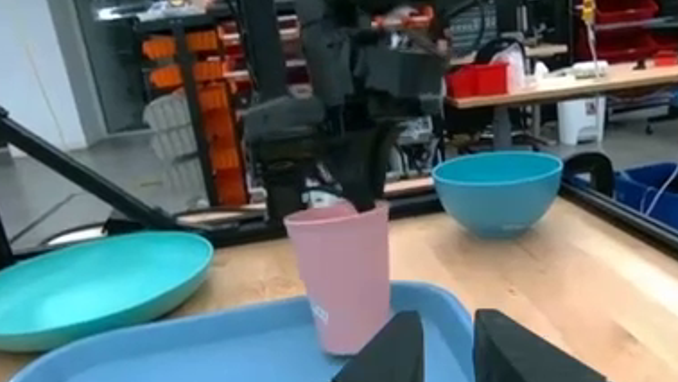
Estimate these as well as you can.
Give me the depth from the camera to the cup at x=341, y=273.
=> 429 mm
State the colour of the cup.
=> The cup is pink.
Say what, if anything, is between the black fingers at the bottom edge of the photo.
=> Nothing can be seen held between the black fingers at the bottom edge.
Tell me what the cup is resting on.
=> On the blue tray
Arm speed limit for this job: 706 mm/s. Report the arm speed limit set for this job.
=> The arm speed limit is 706 mm/s.
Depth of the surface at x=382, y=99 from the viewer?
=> 432 mm
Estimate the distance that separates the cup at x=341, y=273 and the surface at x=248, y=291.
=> 226 mm
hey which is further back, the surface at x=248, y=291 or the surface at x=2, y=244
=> The surface at x=2, y=244
